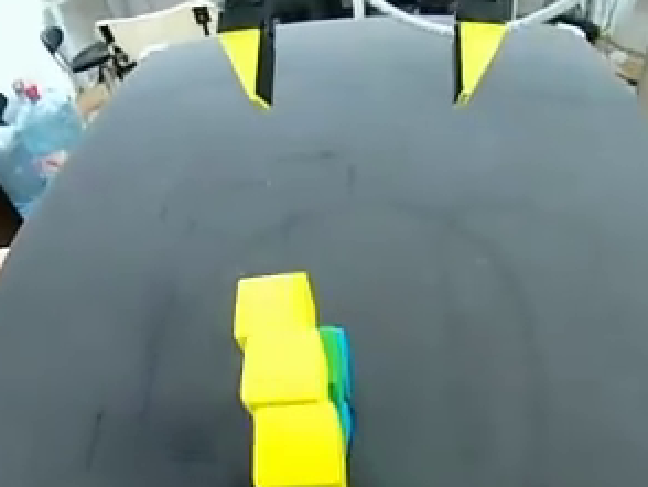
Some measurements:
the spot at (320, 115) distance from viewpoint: 461 mm
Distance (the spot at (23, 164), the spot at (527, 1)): 2914 mm
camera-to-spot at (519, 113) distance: 437 mm
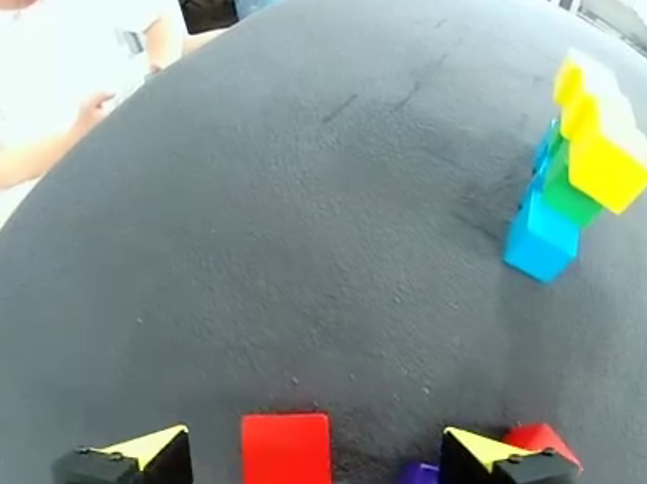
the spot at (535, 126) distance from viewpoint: 234 mm
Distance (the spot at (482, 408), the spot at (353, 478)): 65 mm
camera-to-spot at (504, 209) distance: 189 mm
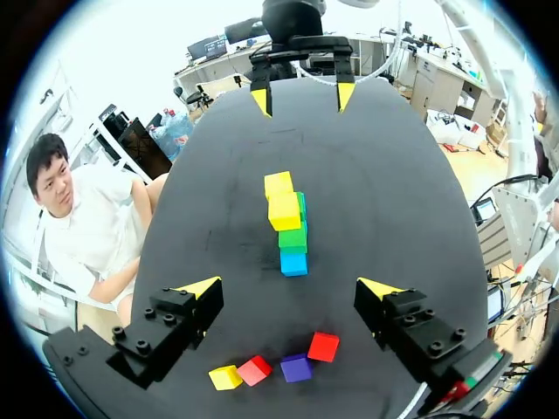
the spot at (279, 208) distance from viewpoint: 191 mm
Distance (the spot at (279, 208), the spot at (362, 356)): 217 mm
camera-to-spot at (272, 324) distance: 211 mm
